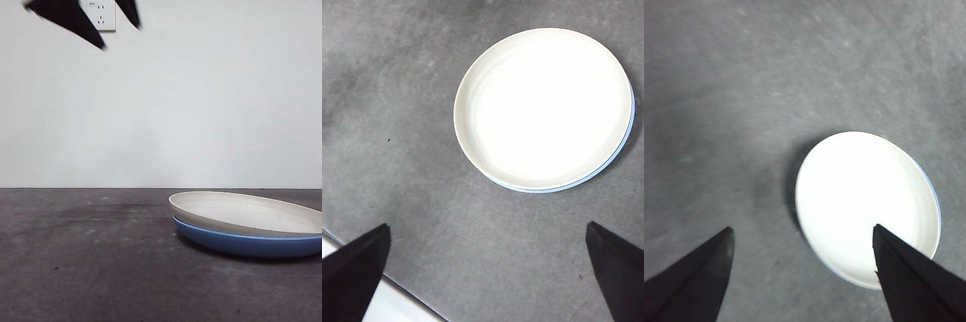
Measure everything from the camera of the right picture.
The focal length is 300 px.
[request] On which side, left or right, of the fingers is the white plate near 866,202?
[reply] right
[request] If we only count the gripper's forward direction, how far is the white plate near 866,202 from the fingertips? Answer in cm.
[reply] 26.8
